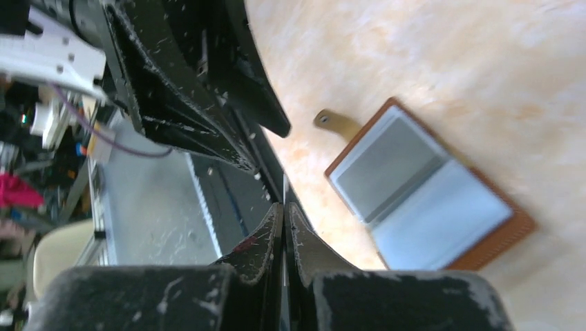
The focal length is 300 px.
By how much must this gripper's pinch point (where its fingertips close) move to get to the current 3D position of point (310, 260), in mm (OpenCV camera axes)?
(9, 4, -70)

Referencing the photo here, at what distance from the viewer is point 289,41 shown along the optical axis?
0.385m

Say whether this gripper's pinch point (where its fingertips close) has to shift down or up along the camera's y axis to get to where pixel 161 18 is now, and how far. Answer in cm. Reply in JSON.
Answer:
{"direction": "up", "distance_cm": 9.2}

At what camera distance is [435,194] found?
0.229 m

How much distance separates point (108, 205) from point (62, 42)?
1.604 feet

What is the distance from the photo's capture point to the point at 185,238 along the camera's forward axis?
1.584ft

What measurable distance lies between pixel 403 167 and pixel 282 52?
0.756 feet

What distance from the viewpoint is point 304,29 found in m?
0.370

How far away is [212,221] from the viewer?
0.439 metres

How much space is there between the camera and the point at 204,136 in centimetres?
20.1

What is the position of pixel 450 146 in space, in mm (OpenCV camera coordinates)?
(128, -17, 242)

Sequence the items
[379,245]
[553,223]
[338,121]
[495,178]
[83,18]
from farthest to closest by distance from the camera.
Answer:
[338,121] → [379,245] → [495,178] → [553,223] → [83,18]

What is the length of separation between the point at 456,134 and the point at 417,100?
4.6cm

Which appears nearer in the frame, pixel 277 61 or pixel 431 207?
pixel 431 207

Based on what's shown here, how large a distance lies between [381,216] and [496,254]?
9.1 cm

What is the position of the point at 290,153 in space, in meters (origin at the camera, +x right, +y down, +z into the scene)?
(-0.003, -0.017, 0.360)

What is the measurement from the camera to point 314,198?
1.076 feet

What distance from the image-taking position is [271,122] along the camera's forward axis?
0.716ft

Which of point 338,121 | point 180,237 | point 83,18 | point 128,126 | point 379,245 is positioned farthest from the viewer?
point 128,126

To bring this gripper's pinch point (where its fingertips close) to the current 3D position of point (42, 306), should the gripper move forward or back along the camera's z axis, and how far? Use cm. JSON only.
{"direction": "back", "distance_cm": 11.8}

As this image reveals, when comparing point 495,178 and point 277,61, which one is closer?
point 495,178

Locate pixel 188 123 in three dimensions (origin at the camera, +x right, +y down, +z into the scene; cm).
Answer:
(-6.9, -2.9, 19.5)

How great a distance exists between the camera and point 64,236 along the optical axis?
1.329 metres

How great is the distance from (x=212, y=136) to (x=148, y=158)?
0.491 m

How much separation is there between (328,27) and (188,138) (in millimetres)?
229

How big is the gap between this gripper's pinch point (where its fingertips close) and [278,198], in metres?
0.218

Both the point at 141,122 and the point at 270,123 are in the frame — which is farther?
the point at 270,123
